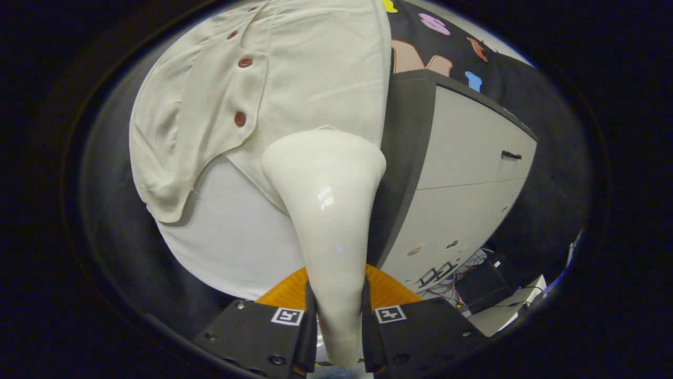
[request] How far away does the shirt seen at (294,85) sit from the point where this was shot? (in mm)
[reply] Close to 122mm.
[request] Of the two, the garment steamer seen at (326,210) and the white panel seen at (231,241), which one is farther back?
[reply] The farther one is the white panel.
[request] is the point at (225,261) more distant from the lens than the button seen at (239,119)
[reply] yes
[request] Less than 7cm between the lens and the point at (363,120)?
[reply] no
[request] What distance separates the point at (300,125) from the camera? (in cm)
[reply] Somewhere near 14.2cm.
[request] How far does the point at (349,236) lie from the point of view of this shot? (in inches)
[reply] The point at (349,236) sits about 4.3in away.
